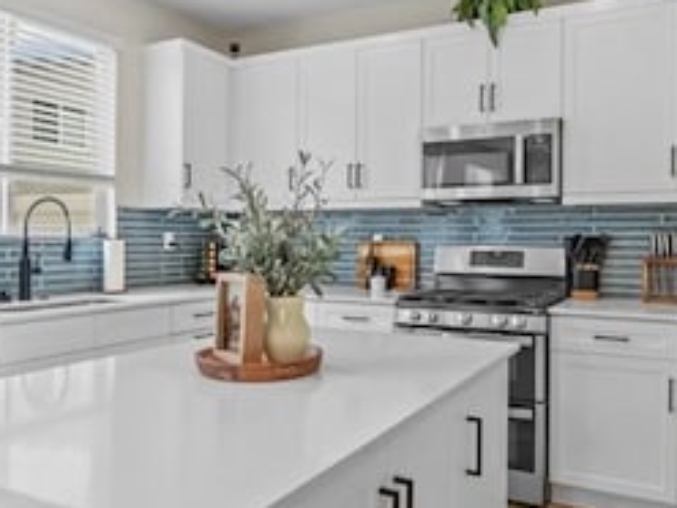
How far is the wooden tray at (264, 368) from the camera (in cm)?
159.7
